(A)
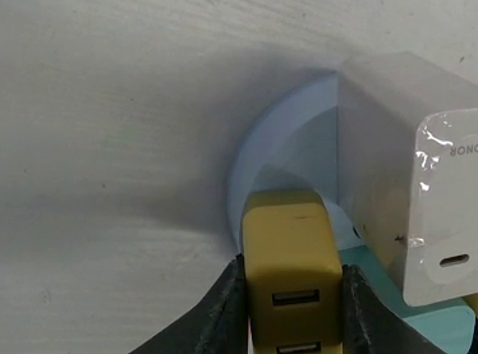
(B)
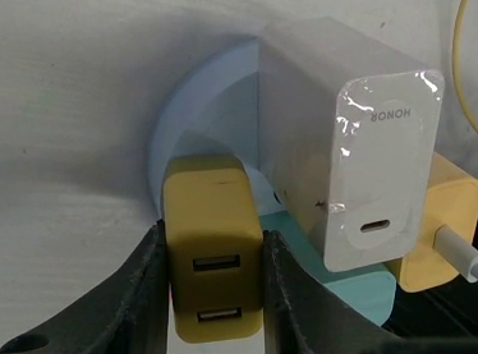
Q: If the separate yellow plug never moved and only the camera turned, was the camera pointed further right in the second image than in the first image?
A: yes
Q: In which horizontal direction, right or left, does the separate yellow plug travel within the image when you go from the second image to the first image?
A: right
